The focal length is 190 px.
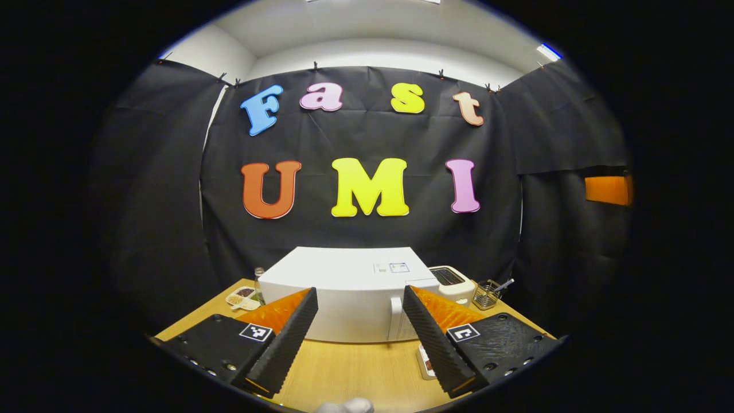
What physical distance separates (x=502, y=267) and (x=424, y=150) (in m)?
0.857

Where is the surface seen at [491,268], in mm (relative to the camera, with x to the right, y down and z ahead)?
(702, 366, 784)

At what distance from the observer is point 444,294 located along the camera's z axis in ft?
1.306

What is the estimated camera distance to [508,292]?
24.55 inches

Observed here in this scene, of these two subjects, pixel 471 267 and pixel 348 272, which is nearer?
pixel 348 272

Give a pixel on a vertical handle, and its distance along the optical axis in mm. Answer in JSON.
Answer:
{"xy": [395, 319], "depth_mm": 325}

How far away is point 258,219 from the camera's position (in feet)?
2.395

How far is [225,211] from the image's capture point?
696 millimetres

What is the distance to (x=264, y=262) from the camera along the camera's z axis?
0.729 m

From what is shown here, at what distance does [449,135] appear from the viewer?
79.3 centimetres

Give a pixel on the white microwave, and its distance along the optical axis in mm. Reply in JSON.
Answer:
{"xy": [344, 275], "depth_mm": 369}

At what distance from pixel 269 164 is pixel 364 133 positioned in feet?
1.544

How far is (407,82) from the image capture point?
2.580 ft

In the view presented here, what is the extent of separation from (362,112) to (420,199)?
55.2 cm

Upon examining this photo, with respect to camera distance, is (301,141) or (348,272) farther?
(301,141)

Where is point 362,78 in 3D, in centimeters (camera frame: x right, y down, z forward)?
(-0.9, -82.0, 76.7)

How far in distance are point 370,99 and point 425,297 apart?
97.2cm

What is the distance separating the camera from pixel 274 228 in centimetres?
74.0
